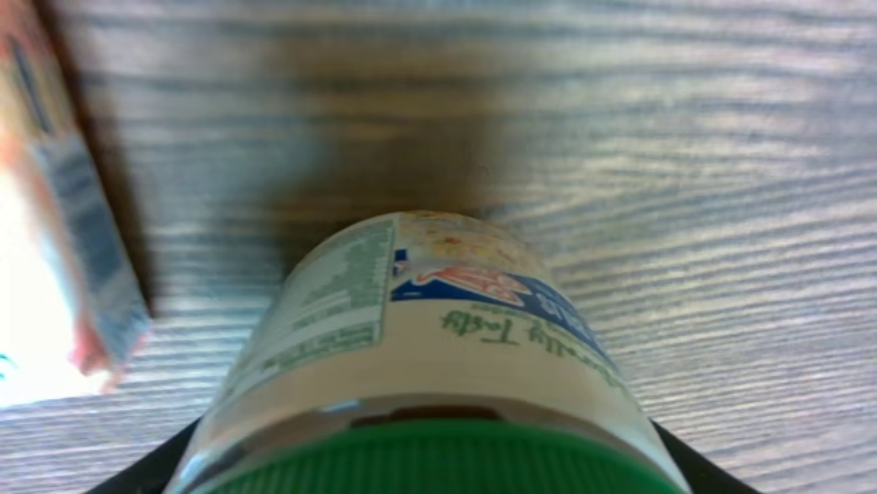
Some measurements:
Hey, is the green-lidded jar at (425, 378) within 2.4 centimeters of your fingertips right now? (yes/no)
No.

